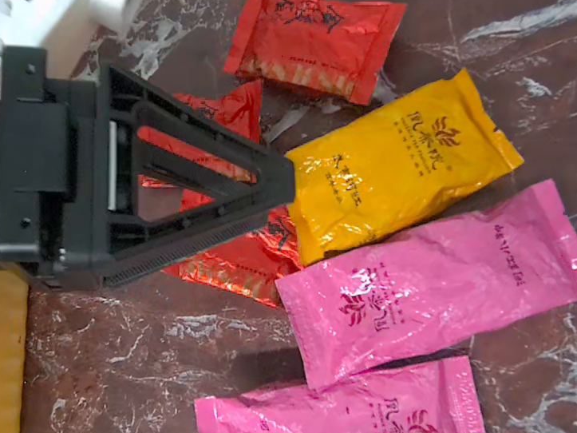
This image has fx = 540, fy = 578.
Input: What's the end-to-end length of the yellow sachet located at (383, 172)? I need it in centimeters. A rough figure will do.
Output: 11 centimeters.
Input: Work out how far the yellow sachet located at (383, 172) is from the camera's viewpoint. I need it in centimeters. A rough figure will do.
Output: 27 centimeters.
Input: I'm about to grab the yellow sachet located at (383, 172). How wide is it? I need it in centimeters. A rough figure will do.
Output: 6 centimeters.
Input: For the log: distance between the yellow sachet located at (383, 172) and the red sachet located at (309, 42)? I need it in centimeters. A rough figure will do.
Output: 9 centimeters.
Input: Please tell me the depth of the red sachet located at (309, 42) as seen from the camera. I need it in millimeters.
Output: 306 millimeters.
